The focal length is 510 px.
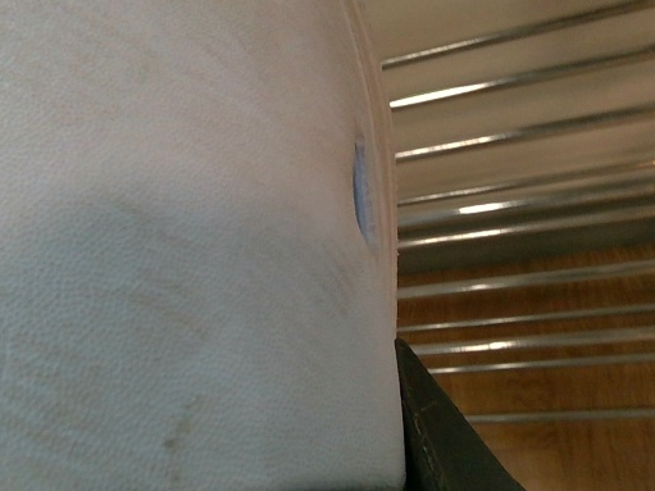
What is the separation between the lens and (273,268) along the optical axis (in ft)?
0.209

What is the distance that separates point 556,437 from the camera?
55.9cm

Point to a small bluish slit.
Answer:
(363, 192)

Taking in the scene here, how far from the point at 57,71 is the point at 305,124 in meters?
0.032

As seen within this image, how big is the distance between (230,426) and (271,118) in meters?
0.039

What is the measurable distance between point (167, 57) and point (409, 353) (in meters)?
0.056

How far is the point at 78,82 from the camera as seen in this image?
6.2 centimetres

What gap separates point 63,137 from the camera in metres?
0.060

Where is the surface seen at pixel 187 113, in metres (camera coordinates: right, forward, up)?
(-0.018, 0.064, 0.017)

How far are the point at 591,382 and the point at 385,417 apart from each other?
599mm

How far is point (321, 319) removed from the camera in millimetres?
67

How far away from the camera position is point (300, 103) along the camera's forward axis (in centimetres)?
7.3

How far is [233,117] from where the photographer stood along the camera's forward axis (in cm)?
6.6

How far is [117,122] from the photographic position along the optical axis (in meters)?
0.062

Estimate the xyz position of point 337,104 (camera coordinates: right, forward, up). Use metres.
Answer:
(0.002, 0.081, 0.022)
